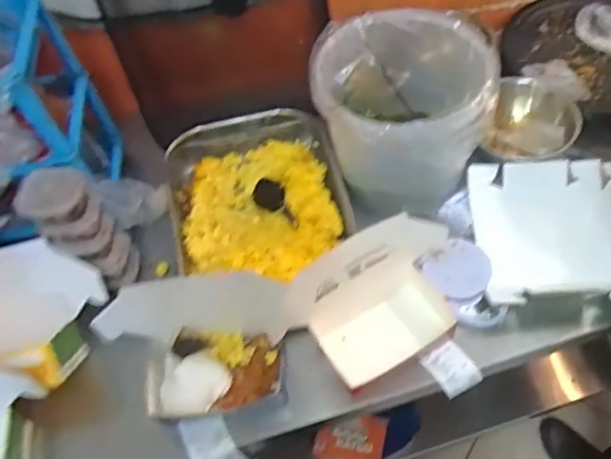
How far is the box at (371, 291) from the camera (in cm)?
77.9
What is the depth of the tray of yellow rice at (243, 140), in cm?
93.0
